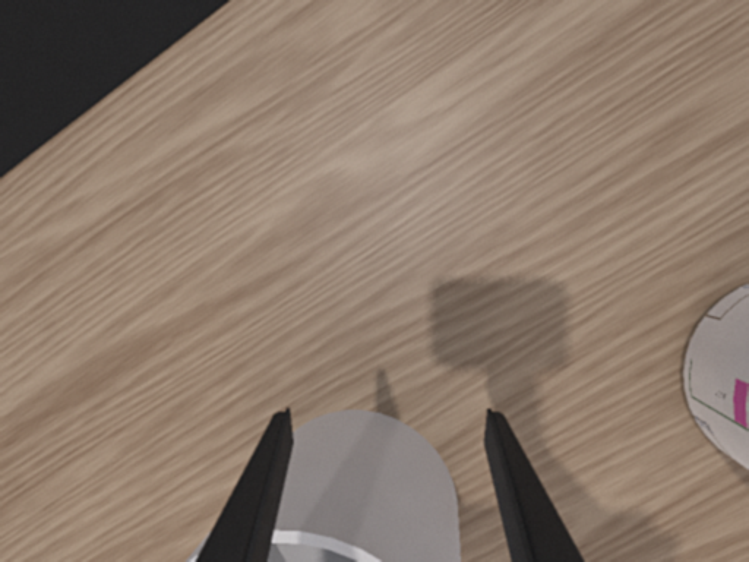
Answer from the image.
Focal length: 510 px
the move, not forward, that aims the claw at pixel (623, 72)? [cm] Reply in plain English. Just 8.8 cm right and 6.0 cm up.
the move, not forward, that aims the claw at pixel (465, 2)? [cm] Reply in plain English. Just 3.0 cm right and 8.4 cm up.
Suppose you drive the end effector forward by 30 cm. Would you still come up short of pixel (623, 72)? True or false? False.
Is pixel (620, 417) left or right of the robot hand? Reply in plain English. Right!
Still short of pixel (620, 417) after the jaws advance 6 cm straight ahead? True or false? True.
